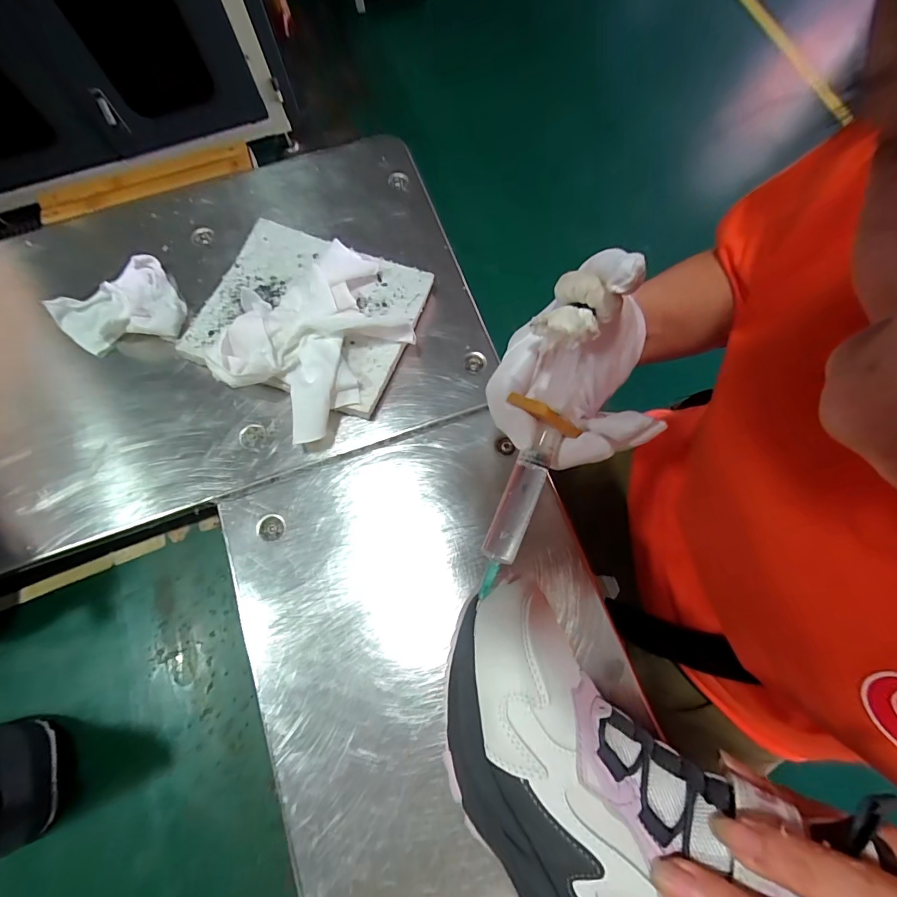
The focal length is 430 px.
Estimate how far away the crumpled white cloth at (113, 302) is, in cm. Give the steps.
Edge pixels: (64, 333), (173, 279)
Actual size: about 9.6 cm
Size in pixels = sqrt((173 - 64)^2 + (333 - 279)^2) = 122 px
Depth = focal length * actual size / size in pixels = 430 * 9.6 / 122 = 33.8 cm
